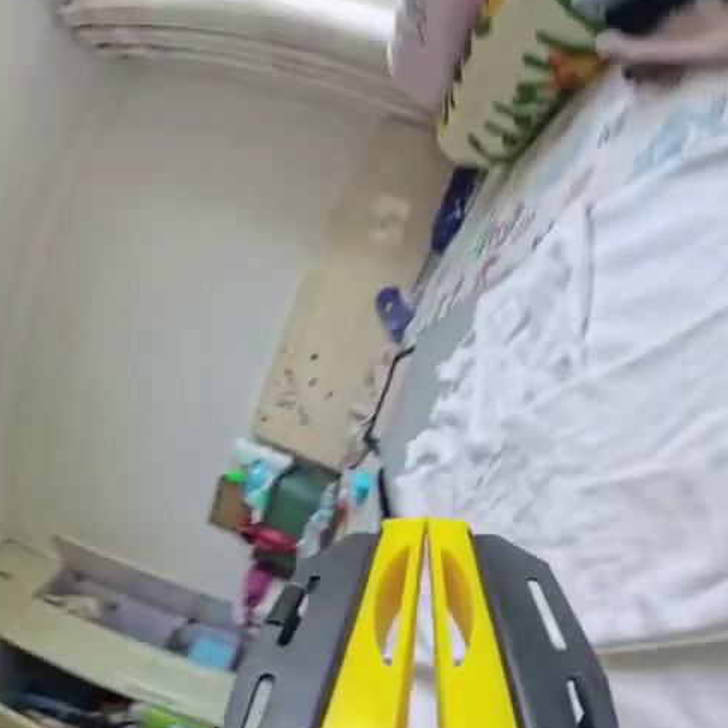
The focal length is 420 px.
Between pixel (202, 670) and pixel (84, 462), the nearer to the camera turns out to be pixel (202, 670).
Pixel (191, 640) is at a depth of 11.6 ft.
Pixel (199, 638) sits 11.6 ft from the camera.
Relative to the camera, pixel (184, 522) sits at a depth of 12.1 ft.
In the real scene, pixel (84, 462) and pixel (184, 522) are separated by 4.2 ft, point to point.
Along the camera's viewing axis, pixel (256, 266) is 11.9 ft out.
